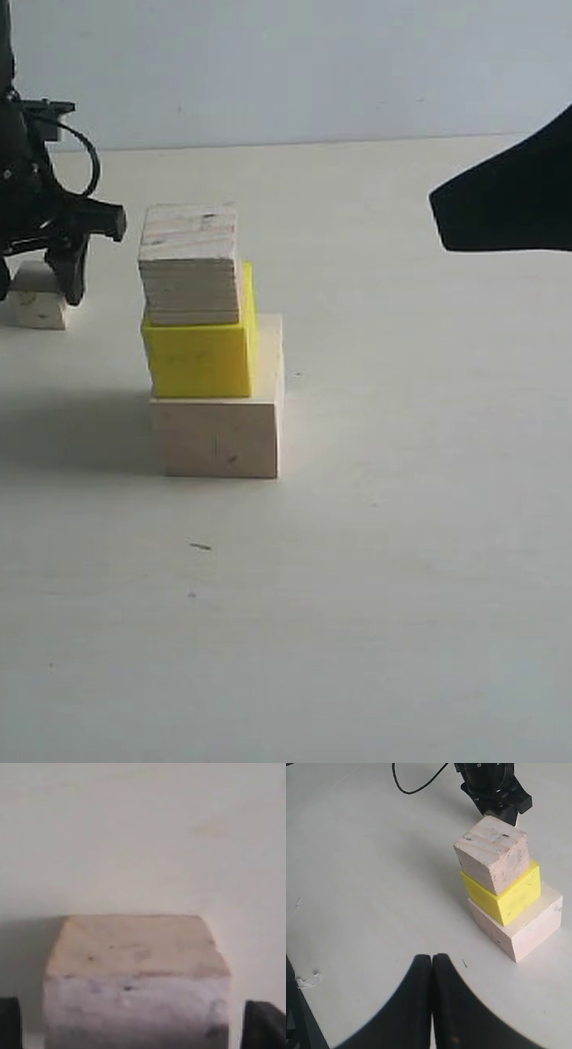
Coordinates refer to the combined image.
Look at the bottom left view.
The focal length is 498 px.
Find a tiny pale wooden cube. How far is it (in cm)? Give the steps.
Position in the image: (139, 1023)
Edges: (45, 1024), (228, 1024)
Apparent span = 228 - 45 = 183 px
Real span ~ 3.8 cm
Depth = focal length * real span / apparent span = 498 * 3.8 / 183 = 10.3 cm
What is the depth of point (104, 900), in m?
0.14
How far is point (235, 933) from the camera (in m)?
0.14
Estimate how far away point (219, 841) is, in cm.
13.6
